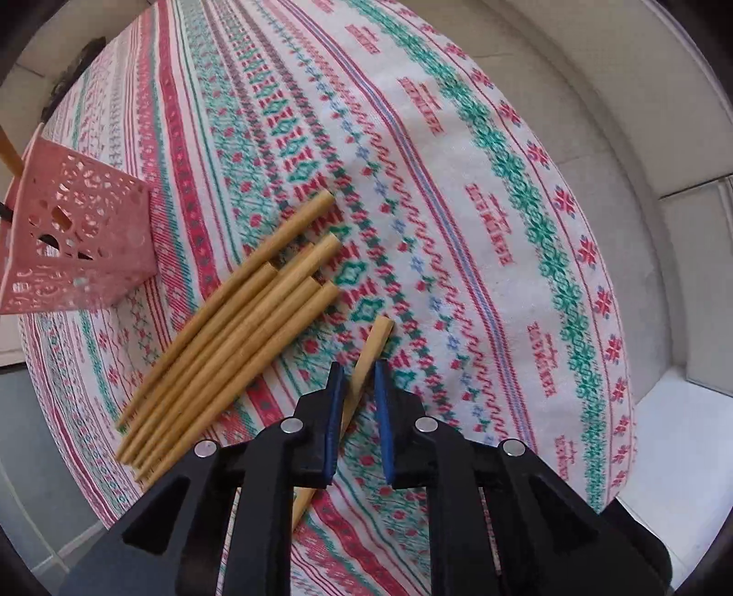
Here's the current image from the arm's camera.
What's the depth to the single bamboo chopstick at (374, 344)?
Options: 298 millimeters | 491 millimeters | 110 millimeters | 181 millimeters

110 millimeters

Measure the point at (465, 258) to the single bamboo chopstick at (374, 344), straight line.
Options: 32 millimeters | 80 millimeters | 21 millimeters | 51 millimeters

51 millimeters

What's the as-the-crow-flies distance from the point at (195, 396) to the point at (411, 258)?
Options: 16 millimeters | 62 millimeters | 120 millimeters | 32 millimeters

120 millimeters

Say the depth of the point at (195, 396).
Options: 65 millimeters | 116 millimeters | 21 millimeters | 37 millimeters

116 millimeters

